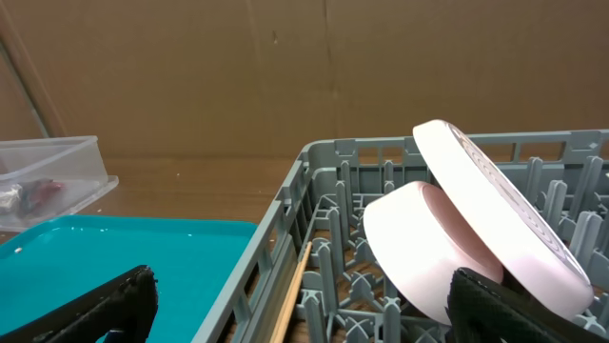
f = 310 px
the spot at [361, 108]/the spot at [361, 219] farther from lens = the spot at [361, 108]
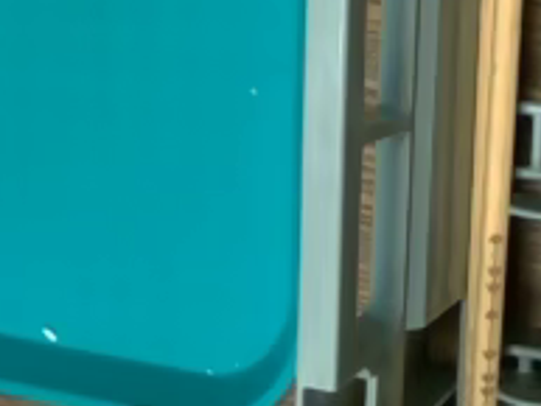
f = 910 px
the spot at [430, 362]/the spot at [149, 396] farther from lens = the spot at [149, 396]
